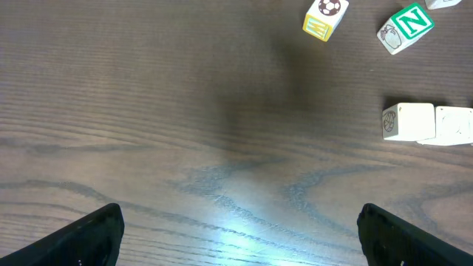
the plain cube at (408, 117) lateral offset: 5.9 inches right
